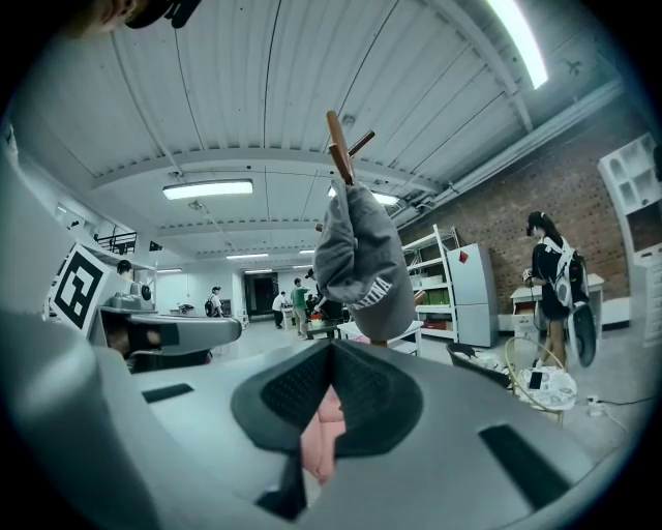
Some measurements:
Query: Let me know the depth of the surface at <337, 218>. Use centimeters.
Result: 19.5cm.
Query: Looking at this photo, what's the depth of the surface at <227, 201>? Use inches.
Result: 84.0in.
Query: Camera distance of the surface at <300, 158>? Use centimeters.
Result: 153.8cm.
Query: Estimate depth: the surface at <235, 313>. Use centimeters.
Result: 437.7cm.
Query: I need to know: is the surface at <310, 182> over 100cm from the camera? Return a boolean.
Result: True
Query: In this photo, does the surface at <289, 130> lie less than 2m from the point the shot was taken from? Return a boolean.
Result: True
